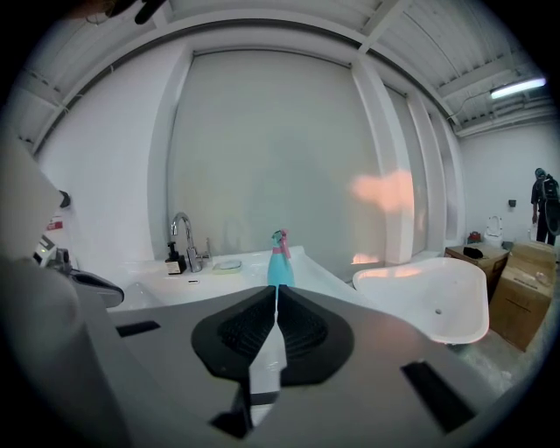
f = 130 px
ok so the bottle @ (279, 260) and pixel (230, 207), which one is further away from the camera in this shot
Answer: pixel (230, 207)
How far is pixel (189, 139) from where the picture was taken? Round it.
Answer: approximately 66 centimetres
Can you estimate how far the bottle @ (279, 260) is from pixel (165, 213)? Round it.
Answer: approximately 75 centimetres
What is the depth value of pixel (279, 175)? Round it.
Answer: approximately 78 centimetres
